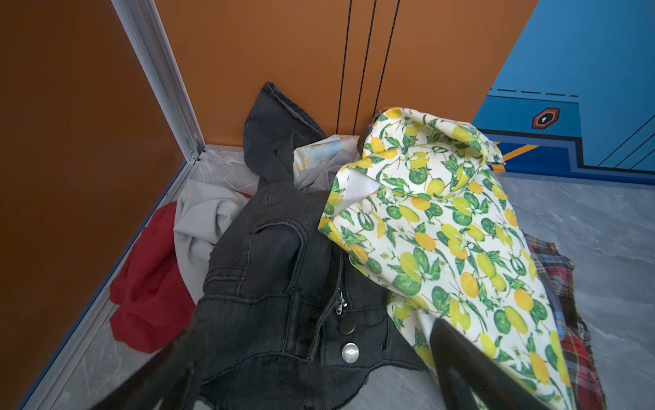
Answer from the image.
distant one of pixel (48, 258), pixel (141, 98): Pixel (141, 98)
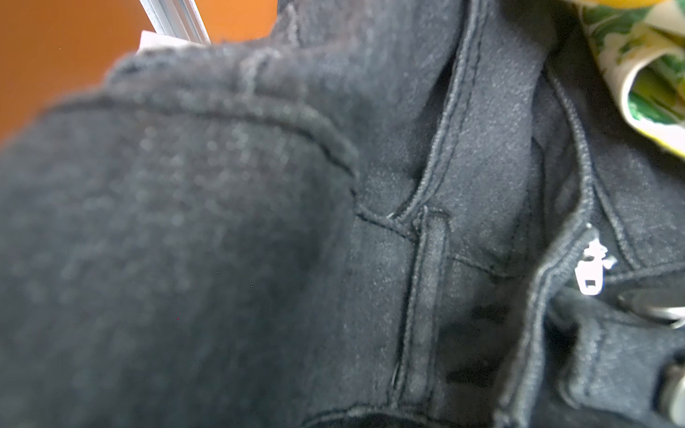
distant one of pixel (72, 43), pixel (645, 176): Pixel (72, 43)
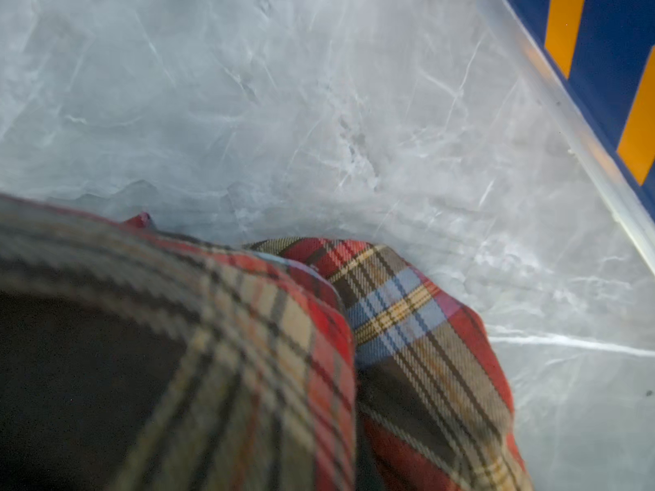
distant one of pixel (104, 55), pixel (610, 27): Pixel (610, 27)
